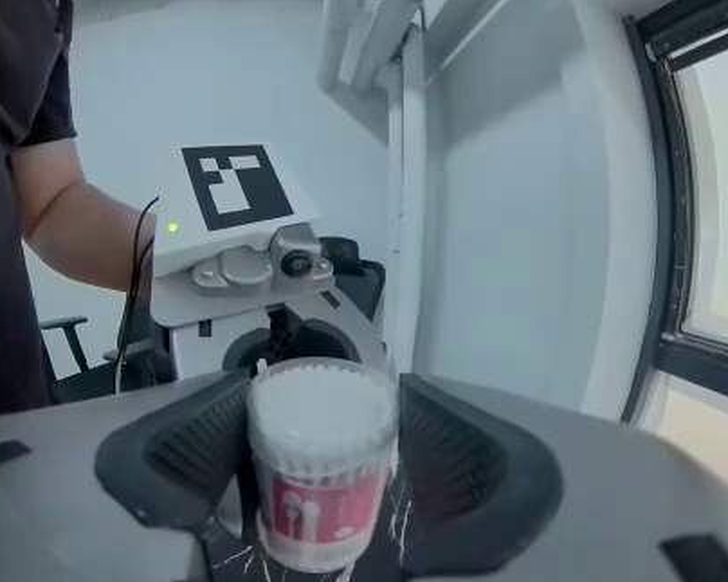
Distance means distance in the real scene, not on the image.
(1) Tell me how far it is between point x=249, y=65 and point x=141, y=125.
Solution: ~696 mm
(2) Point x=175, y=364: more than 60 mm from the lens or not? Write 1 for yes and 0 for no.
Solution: 1
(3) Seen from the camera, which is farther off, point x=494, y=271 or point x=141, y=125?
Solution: Point x=141, y=125
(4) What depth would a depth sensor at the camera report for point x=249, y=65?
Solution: ~1076 mm
